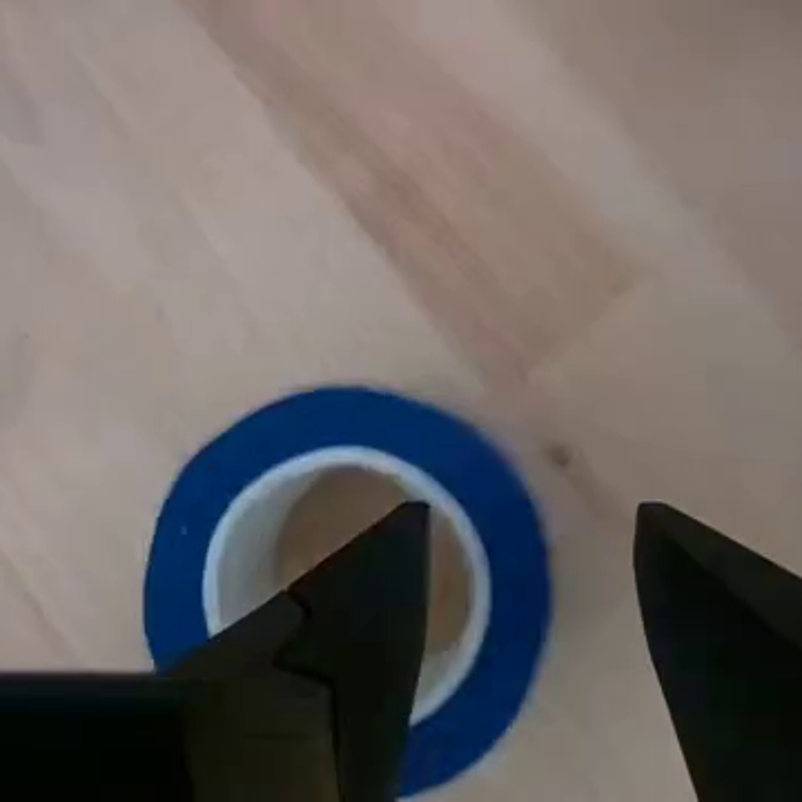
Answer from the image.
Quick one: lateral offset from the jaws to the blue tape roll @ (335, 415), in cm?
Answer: 3.0 centimeters left.
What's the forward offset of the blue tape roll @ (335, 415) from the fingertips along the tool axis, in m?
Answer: About 0.010 meters.
